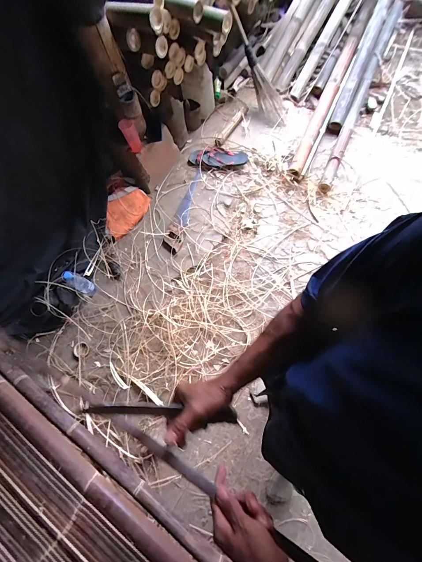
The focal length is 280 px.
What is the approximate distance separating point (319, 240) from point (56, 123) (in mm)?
1355

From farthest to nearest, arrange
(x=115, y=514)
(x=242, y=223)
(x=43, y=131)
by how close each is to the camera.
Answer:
(x=242, y=223)
(x=43, y=131)
(x=115, y=514)

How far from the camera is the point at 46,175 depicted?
4.246 feet

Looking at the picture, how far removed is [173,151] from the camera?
155.0cm

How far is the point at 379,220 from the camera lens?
1461 millimetres

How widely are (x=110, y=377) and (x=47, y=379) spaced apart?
0.33 metres

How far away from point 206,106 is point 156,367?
1508 mm

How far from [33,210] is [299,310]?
131.3 centimetres

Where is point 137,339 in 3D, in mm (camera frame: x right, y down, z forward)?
(-358, 285, 1362)

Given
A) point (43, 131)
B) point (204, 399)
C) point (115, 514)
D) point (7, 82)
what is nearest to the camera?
point (204, 399)

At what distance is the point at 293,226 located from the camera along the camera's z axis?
1516 millimetres

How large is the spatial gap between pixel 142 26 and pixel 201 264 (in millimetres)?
965

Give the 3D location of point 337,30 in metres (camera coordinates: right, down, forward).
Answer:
(0.847, -1.674, 1.866)

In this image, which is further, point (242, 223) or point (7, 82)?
point (242, 223)

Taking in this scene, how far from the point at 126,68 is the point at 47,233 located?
0.81 metres

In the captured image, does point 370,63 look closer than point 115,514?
No

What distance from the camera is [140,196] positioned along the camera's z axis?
5.036ft

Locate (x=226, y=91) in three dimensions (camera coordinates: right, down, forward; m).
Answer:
(0.094, -1.137, 1.677)

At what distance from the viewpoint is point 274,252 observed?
1.48m

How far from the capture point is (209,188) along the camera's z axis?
160.5cm

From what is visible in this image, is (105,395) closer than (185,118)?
Yes

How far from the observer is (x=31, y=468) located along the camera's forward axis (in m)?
0.95

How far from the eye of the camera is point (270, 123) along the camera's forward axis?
5.616 feet
